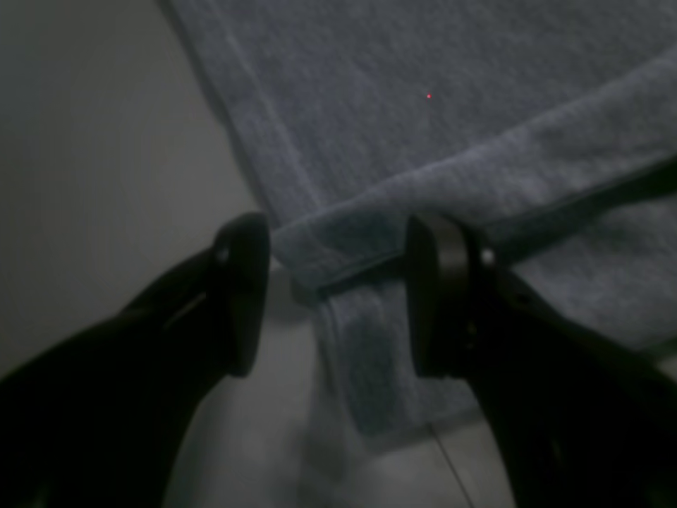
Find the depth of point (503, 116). About 5.2 inches.
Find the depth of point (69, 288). About 9.0 inches.
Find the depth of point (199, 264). About 3.3 inches.
